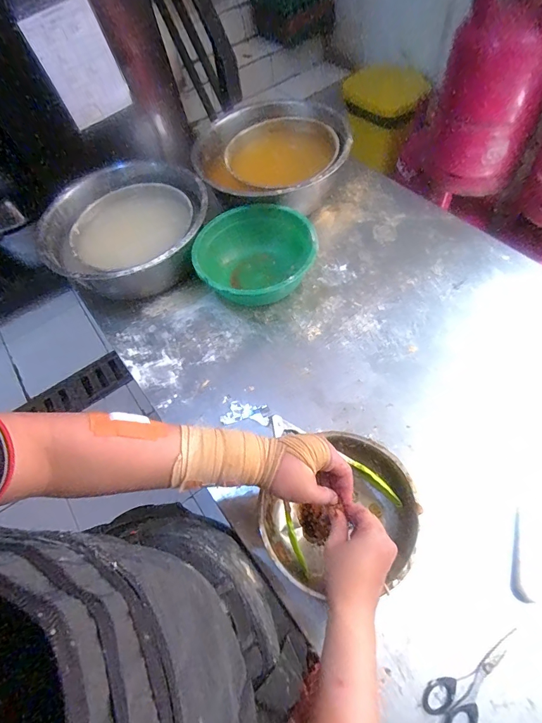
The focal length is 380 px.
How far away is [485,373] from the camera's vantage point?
706mm

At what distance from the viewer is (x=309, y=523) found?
0.592 metres

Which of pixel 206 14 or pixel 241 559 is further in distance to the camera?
pixel 206 14

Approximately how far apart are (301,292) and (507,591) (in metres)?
0.620

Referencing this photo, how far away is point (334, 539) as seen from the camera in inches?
18.41

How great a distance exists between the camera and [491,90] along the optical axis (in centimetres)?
113.2

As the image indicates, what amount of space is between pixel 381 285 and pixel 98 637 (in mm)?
779

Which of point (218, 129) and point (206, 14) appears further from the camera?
point (206, 14)

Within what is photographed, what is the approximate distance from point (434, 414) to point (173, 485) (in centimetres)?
46.0

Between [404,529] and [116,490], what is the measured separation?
14.85 inches

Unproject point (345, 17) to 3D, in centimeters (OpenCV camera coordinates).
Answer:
(41.5, -192.0, 213.3)

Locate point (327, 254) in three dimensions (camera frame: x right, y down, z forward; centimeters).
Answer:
(13.1, -24.7, 88.7)

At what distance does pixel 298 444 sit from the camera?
47.3 cm

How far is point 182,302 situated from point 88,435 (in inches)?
21.11

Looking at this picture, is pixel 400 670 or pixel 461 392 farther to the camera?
pixel 461 392

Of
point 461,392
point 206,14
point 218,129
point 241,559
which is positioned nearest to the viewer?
point 241,559

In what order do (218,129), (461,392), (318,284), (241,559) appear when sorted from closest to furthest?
(241,559) → (461,392) → (318,284) → (218,129)

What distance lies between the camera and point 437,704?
0.472m

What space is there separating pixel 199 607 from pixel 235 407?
0.451m

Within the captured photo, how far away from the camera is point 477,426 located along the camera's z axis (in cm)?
65.1

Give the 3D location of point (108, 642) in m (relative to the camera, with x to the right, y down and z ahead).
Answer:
(-0.071, 0.123, 0.167)

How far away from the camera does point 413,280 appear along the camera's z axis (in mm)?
822

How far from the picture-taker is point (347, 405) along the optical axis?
0.693 meters
